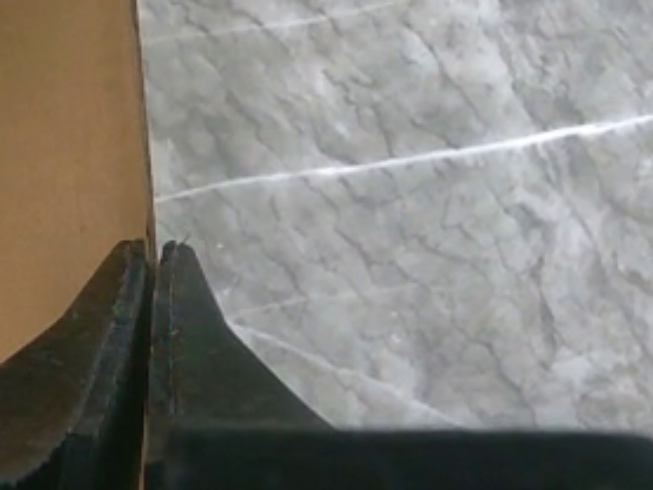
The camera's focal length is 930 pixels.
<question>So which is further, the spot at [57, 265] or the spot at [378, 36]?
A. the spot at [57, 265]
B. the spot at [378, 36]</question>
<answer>B. the spot at [378, 36]</answer>
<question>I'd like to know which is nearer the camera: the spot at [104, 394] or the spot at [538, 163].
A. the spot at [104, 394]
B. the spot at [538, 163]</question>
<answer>A. the spot at [104, 394]</answer>
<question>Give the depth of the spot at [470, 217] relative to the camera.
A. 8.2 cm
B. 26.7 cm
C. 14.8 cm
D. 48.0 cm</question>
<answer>B. 26.7 cm</answer>
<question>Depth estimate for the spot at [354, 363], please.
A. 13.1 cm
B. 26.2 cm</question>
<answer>B. 26.2 cm</answer>
